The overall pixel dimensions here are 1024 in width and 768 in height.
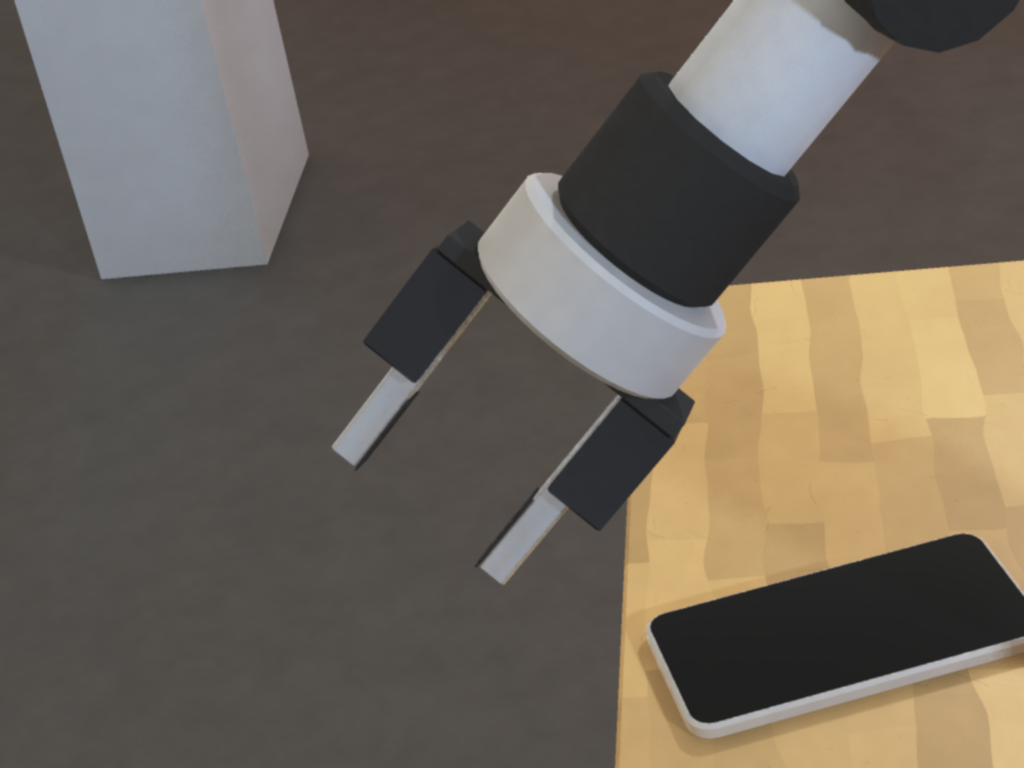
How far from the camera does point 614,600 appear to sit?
76.63 inches

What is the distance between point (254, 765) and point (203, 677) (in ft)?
0.51

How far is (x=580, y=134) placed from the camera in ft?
9.50

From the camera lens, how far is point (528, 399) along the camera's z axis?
2.29 m

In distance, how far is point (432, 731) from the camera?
1821 mm

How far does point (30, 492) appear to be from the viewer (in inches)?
89.81

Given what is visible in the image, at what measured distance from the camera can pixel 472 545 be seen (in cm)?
206.1

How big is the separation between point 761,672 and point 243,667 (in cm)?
125.7

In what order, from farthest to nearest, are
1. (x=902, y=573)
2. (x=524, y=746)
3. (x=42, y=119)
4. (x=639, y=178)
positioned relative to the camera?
1. (x=42, y=119)
2. (x=524, y=746)
3. (x=902, y=573)
4. (x=639, y=178)

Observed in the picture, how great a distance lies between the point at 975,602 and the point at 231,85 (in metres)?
1.96

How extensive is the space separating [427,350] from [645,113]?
9.6cm

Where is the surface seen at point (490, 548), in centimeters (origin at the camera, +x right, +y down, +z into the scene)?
(-0.6, 4.9, 54.8)

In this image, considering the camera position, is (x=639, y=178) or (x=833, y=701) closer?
(x=639, y=178)

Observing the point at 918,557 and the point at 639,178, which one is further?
the point at 918,557

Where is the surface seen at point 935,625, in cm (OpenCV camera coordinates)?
(17.8, 10.1, 77.0)

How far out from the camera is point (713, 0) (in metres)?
3.27

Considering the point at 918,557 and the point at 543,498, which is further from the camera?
the point at 918,557

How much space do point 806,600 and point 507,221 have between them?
34.3 centimetres

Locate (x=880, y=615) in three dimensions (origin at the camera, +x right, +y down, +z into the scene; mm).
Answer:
(157, 98, 780)

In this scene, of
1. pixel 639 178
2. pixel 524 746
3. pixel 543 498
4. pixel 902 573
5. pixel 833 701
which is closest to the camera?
pixel 639 178

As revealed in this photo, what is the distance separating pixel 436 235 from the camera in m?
2.69

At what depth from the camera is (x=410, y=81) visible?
316.9 centimetres

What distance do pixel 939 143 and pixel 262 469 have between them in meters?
1.13
